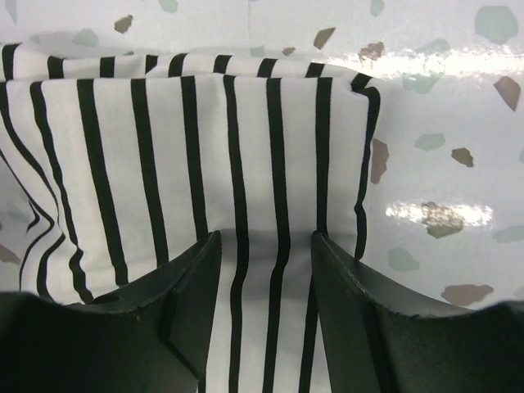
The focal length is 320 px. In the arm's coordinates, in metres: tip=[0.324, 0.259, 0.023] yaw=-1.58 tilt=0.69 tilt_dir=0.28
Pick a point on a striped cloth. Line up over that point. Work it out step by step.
Striped cloth: pixel (137, 155)
Spot straight below the gripper: (265, 240)
Gap right in the image ≈ -0.052 m
Gap up in the image ≈ 0.040 m
Image right, in the arm's axes = (cos(yaw), sin(yaw)) = (cos(-1.58), sin(-1.58)) = (-0.009, -1.000)
Image up, in the arm's axes = (-sin(yaw), cos(yaw)) = (1.000, -0.009)
Move = gap right × image right + gap up × image up = -0.052 × (-0.009, -1.000) + 0.040 × (1.000, -0.009) = (0.040, 0.052) m
New position = tip + move = (0.324, 0.259) + (0.040, 0.052) = (0.364, 0.311) m
Length of the move = √(0.040² + 0.052²) = 0.066 m
Already lined up (within 0.02 m)? 0.066 ≥ 0.02, so no
